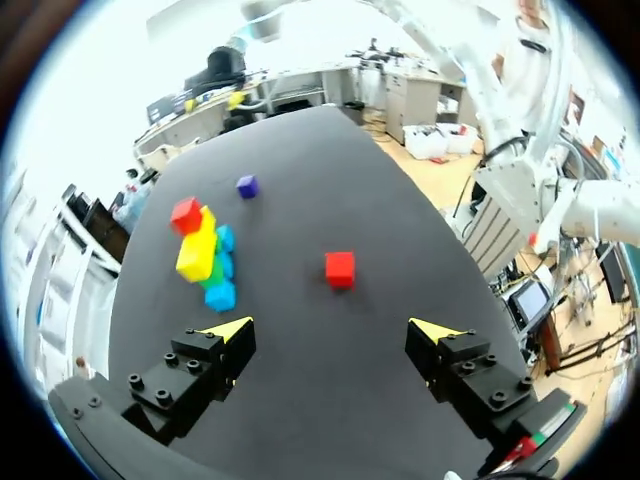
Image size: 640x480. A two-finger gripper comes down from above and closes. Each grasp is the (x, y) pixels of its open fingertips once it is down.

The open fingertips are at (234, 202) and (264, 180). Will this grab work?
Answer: Yes

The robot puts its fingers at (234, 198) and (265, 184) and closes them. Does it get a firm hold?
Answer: Yes

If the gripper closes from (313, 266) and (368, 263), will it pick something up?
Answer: Yes

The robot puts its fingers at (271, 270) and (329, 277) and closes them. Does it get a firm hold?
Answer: No

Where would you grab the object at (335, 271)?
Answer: [[320, 275], [362, 274]]

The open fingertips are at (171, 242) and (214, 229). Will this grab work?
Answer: Yes

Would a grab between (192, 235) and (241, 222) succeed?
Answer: No

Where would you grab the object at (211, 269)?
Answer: [[172, 234], [217, 222]]

